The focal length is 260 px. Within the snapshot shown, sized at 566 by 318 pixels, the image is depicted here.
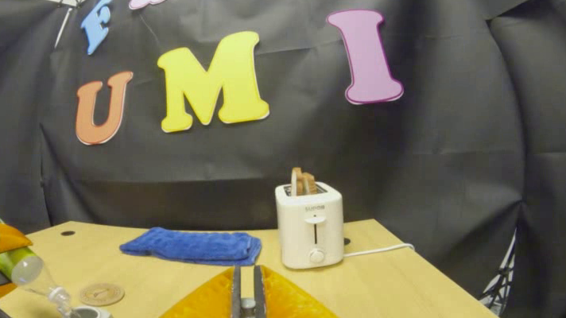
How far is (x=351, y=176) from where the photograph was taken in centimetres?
65.7

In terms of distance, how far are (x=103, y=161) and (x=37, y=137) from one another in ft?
1.596

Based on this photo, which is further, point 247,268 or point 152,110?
point 152,110

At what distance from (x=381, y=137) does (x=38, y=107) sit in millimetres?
1421

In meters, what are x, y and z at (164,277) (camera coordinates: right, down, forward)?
(-0.231, 0.278, 0.425)

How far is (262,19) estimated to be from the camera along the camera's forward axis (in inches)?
26.35

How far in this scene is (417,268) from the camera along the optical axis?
0.381 m

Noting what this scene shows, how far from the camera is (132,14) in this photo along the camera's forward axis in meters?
0.759

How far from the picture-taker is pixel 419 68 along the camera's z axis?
0.570m

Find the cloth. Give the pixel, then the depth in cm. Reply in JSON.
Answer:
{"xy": [191, 246], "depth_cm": 56.2}

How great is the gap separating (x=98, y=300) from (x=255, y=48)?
79.3 centimetres

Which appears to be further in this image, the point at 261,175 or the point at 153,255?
the point at 261,175

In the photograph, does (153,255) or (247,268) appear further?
(153,255)

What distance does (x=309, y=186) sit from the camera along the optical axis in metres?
0.529

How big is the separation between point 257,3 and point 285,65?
29.1 centimetres

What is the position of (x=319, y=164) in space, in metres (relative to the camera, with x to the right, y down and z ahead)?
(0.097, 0.016, 0.660)

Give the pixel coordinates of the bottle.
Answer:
[13,255]

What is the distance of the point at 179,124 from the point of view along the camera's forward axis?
71.9 centimetres

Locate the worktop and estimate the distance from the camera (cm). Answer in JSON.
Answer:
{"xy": [414, 307], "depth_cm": 27.0}

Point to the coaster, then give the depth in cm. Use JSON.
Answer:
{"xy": [102, 294], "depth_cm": 31.0}

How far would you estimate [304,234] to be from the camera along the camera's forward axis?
445 millimetres
